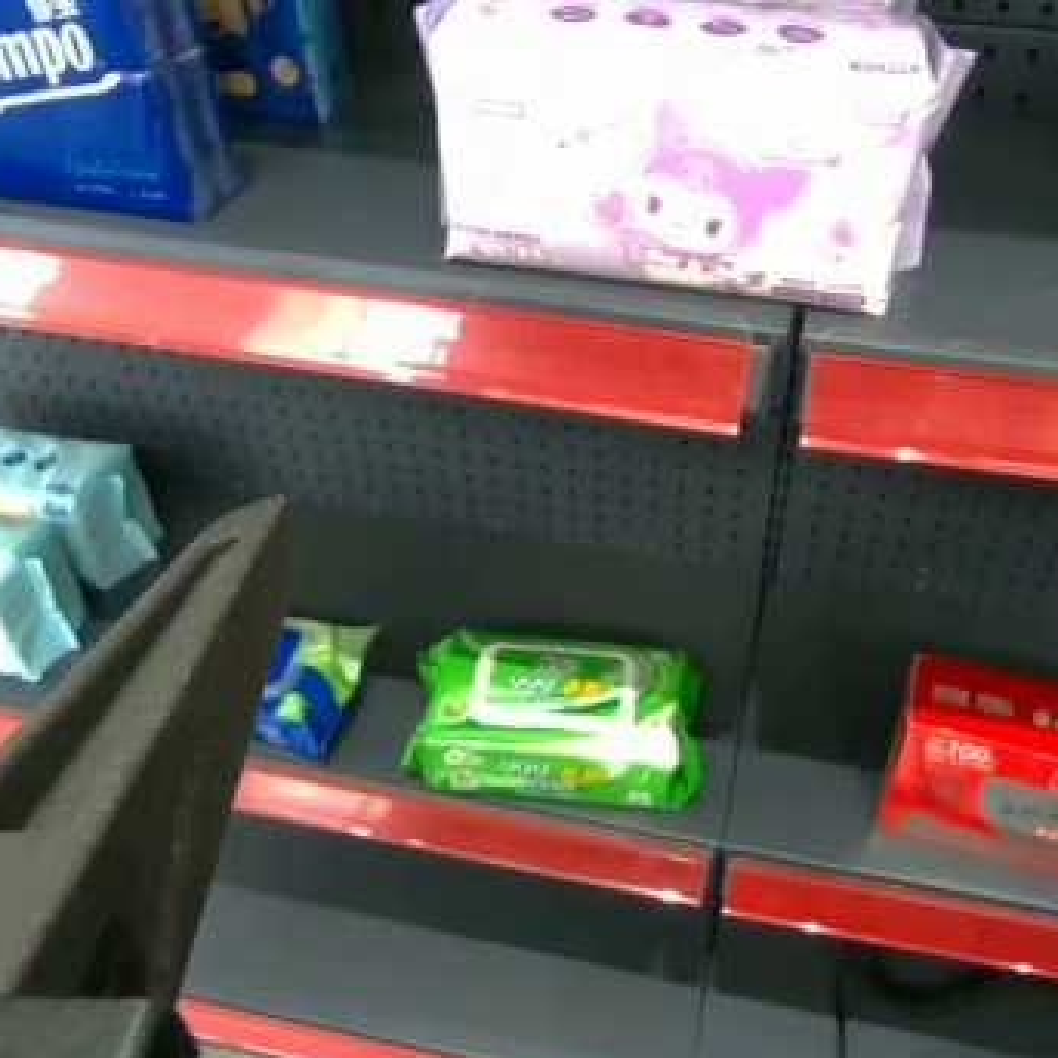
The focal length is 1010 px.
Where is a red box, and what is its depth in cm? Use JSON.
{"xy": [1016, 769], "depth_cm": 63.1}
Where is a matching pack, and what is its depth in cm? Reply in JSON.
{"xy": [686, 140], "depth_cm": 39.2}
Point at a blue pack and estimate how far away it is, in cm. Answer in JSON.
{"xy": [47, 94], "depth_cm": 43.9}
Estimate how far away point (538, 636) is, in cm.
72.5
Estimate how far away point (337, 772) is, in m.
0.69
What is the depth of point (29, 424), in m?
0.86
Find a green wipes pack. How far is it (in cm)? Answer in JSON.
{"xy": [556, 723], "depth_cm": 67.0}
